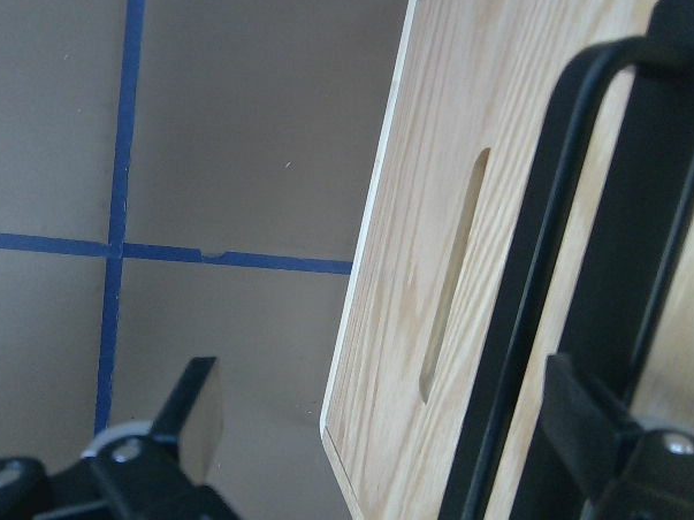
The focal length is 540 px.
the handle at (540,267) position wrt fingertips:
right by 3.9 centimetres / up by 3.6 centimetres / back by 1.4 centimetres
